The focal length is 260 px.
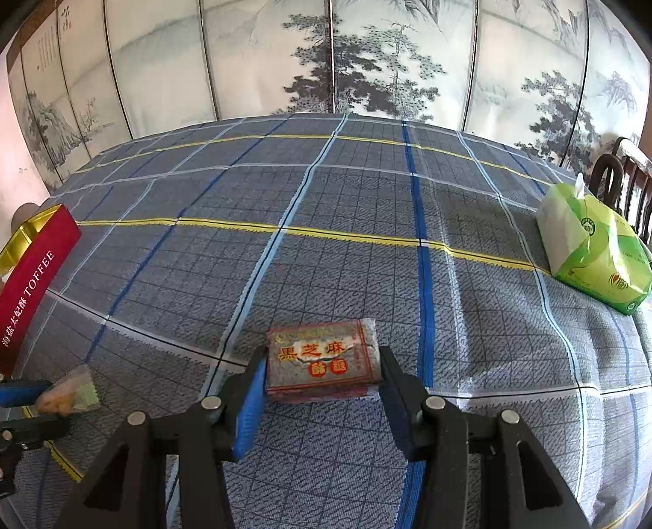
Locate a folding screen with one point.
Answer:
[369,56]

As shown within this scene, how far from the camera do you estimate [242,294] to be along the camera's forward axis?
0.153m

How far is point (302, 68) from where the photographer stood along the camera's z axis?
2.343 feet

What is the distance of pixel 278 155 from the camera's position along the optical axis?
0.979 feet

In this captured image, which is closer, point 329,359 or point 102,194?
point 329,359

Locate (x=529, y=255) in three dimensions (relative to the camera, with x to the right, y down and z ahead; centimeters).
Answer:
(17.4, -1.1, 17.5)

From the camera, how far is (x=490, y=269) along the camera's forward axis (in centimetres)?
16.4

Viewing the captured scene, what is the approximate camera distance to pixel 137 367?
11.6 centimetres

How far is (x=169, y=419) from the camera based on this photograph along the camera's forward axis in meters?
0.063

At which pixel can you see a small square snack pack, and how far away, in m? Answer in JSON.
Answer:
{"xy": [323, 361], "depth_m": 0.101}

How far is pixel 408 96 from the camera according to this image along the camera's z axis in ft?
2.455

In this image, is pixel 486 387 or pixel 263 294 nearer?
pixel 486 387

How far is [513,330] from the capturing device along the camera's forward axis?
12.5 centimetres

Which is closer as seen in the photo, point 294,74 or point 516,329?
point 516,329

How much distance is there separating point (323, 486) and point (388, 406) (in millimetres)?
46

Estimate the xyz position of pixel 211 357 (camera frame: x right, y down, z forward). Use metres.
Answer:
(-0.061, 0.049, 0.124)

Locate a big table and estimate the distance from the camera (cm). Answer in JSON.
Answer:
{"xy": [369, 210], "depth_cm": 21.0}

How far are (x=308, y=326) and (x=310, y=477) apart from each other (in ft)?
0.225

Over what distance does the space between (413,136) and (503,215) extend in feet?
0.692

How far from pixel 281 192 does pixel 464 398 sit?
21.5 centimetres
